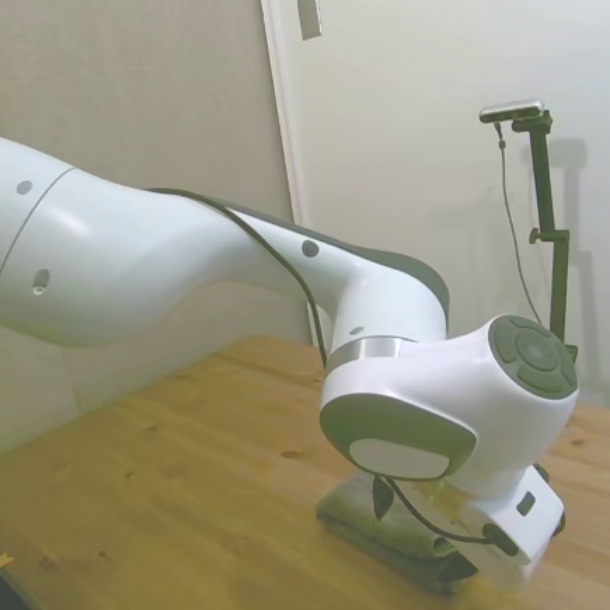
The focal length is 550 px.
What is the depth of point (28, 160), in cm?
31.9
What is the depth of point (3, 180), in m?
0.30
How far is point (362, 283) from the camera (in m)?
0.44
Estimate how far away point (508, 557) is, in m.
0.47
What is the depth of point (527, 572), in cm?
44.6
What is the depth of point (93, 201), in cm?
32.5
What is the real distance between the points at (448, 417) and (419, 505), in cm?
20.4
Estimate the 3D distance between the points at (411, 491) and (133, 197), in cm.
37.1
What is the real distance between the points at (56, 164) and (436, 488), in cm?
36.8
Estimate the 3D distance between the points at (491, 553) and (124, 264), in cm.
39.4
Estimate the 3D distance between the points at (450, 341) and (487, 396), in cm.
4.4
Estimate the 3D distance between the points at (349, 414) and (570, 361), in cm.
15.3
